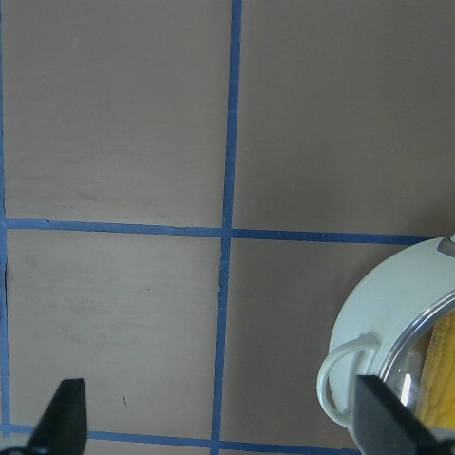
<question>In the left-right direction, how far is the corn at (448, 403) from the fingers? (Unit: mm) Format: JSON Use signs: + is right.</question>
<answer>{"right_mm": 211}</answer>
<question>Compute the depth of the corn at (448, 403) in camera coordinates. (Unit: mm) Format: JSON</question>
<answer>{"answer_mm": 367}</answer>
<question>Gripper vs the corn at (448, 403) in the camera picture: move up or move down to point straight at it? Format: JSON</question>
<answer>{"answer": "down"}</answer>
